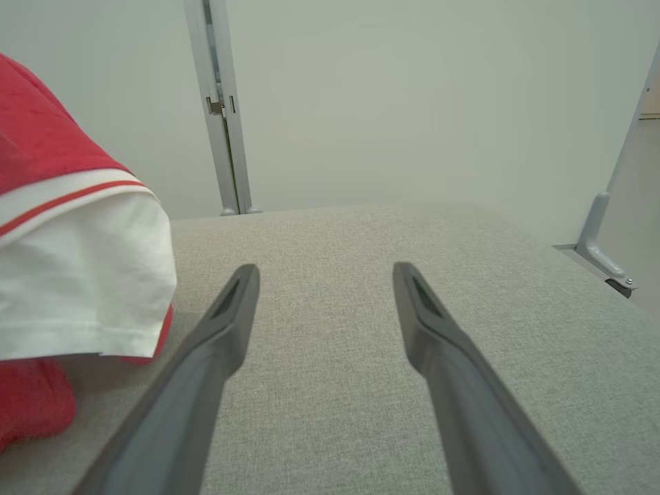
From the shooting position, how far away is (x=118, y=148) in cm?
74.0

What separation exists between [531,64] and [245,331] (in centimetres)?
93.5

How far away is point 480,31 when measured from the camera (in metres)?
0.724

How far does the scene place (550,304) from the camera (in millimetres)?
323

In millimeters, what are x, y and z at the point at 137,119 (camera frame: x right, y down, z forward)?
(-425, -281, 721)

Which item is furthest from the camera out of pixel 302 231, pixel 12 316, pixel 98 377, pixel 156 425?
pixel 302 231

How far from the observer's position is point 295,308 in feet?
1.004

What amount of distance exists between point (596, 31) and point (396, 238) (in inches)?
29.94

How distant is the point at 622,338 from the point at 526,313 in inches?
3.00

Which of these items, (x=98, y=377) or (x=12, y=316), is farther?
(x=98, y=377)

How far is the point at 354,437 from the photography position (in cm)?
21.4

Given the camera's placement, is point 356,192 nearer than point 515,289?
No

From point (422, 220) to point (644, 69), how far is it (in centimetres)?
79.0

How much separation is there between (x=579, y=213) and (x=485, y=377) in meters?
1.133

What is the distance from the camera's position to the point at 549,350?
275mm

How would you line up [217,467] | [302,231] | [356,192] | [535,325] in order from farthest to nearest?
[356,192] > [302,231] > [535,325] > [217,467]

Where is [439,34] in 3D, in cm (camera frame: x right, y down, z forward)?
(23.2, -45.1, 71.9)

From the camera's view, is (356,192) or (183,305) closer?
(183,305)

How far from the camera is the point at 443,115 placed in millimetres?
802

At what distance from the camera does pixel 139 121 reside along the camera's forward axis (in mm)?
723

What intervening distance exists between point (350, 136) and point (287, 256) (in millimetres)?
510

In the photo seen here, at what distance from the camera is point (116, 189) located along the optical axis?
18.1cm

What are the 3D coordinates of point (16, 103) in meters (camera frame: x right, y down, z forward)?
(-0.162, -0.075, 0.162)
